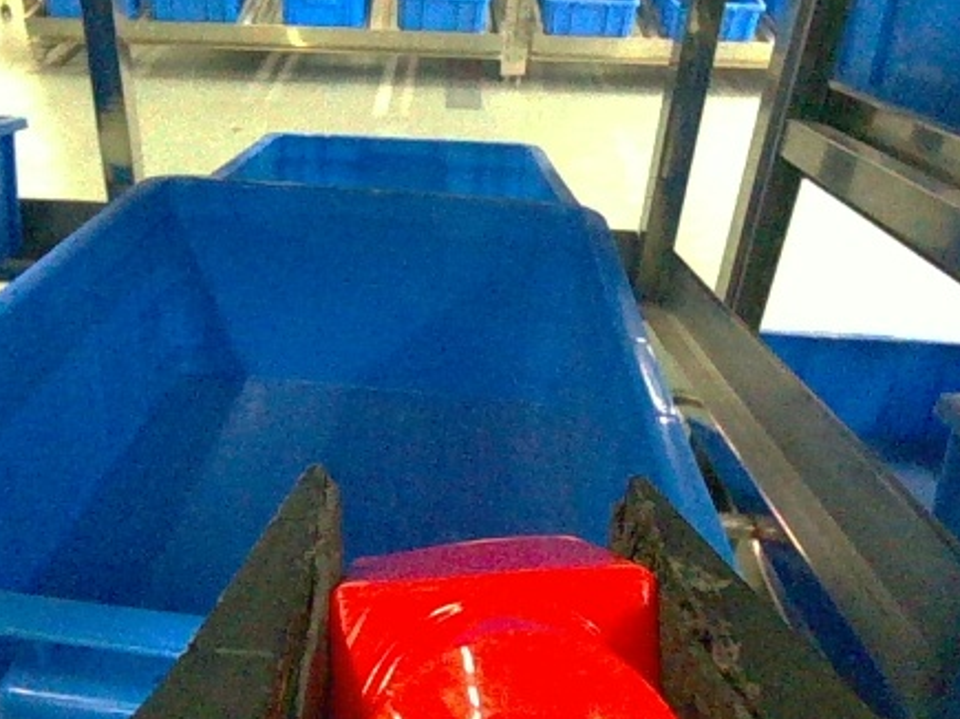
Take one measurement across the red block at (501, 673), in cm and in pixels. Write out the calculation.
True size: about 2.9 cm
Opposite edges: (334, 673), (658, 673)
Size in the image = 658 - 334 = 324 px
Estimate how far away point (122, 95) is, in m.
1.001
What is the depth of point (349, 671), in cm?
7.8
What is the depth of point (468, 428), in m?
0.640
